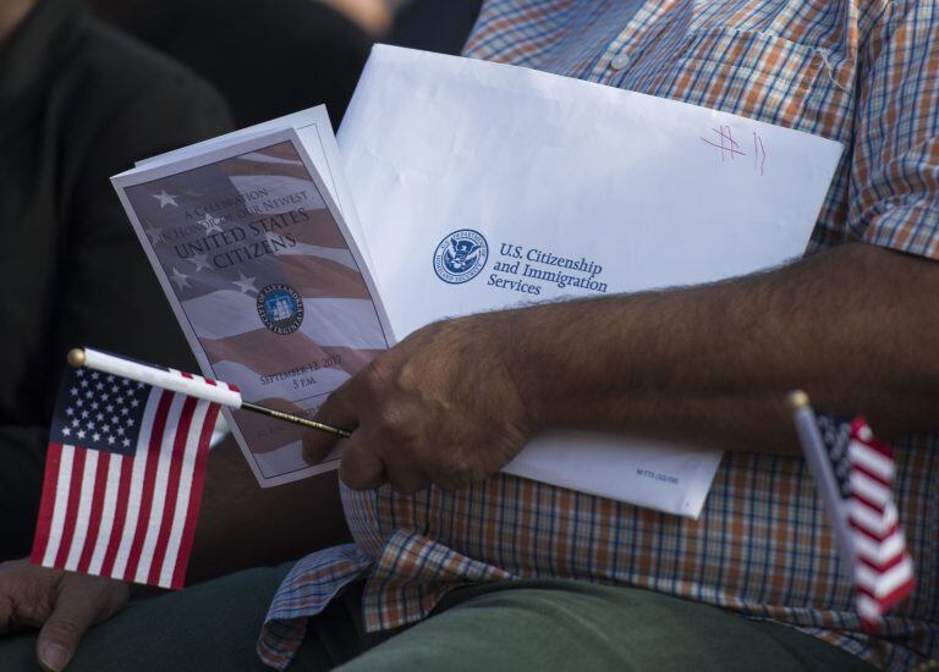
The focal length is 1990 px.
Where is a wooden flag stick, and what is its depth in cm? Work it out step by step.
Position in the image: (186, 385)
Opposite edges: (69, 351), (350, 434)
Span in the image = √((350 − 69)² + (434 − 351)²) = 293 px
Physical span ≈ 18.1 cm
Distance from the camera = focal length × physical span / span in the image = 1990 × 18.1 / 293 = 122.9 cm
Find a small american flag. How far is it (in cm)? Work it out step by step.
Position in the image: (860, 510)
Opposite edges: (833, 419), (889, 607)
Span in the image = √((889 − 833)² + (607 − 419)²) = 196 px
Physical span ≈ 10.3 cm
Distance from the camera = focal length × physical span / span in the image = 1990 × 10.3 / 196 = 104.6 cm
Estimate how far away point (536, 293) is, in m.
1.316
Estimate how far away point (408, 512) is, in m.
1.318
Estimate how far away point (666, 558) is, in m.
1.248
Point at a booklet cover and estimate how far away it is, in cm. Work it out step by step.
Position in the image: (259, 280)
Opposite edges: (206, 146), (330, 468)
Span in the image = √((330 − 206)² + (468 − 146)²) = 345 px
Physical span ≈ 22.6 cm
Distance from the camera = focal length × physical span / span in the image = 1990 × 22.6 / 345 = 130.4 cm
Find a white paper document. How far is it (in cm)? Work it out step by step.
Position in the image: (566, 215)
Opposite edges: (342, 127), (797, 255)
Span in the image = √((797 − 342)² + (255 − 127)²) = 473 px
Physical span ≈ 31.6 cm
Distance from the camera = focal length × physical span / span in the image = 1990 × 31.6 / 473 = 132.9 cm
